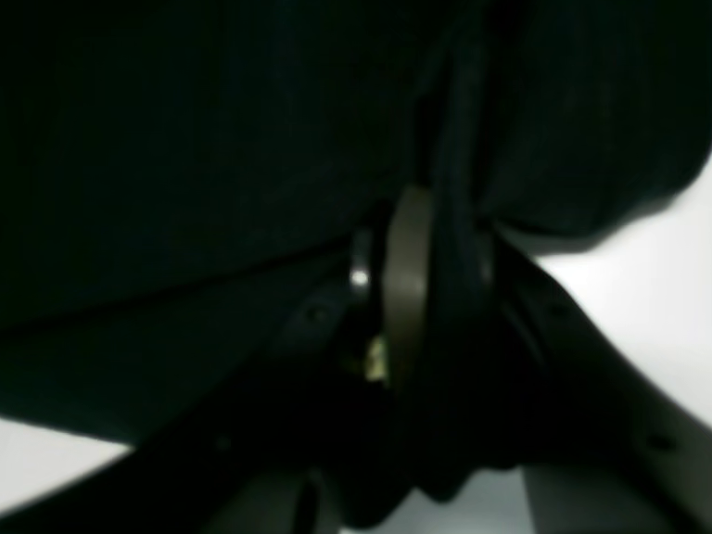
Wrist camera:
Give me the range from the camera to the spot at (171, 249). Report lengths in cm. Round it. Around 16 centimetres.
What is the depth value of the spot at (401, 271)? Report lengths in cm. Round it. I'd say 9 centimetres.
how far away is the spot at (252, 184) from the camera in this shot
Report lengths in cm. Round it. Depth: 15 centimetres.
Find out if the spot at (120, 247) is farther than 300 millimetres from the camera Nope.
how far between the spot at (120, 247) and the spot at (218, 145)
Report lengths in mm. Estimated: 41 millimetres.
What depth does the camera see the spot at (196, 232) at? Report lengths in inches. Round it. The depth is 6 inches.
